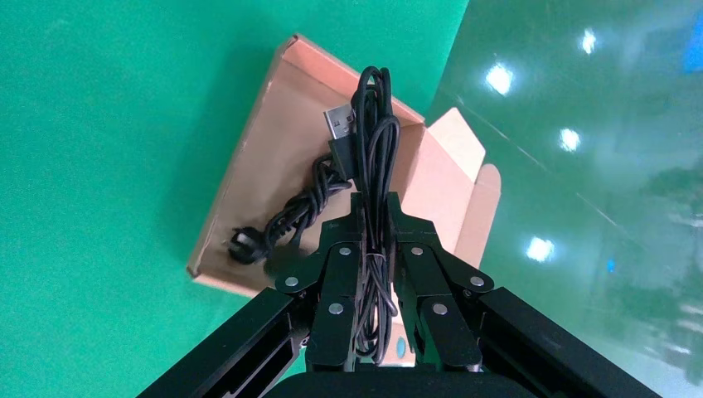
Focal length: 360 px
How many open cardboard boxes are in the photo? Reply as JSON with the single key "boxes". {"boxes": 1}
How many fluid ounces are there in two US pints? Two US pints equal 32 US fluid ounces.
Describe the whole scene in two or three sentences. A black robotic gripper holds a bundled black cable above an open cardboard box on a green surface. Another black cable lies coiled inside the box. To the right is a glossy green floor with bright lights reflected in it.
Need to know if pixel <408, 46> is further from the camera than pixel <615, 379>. yes
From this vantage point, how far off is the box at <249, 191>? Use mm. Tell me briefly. About 356 millimetres from the camera.
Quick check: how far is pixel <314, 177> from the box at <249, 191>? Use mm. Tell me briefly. Around 66 millimetres.
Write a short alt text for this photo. Gripper holding a black cable over a cardboard box
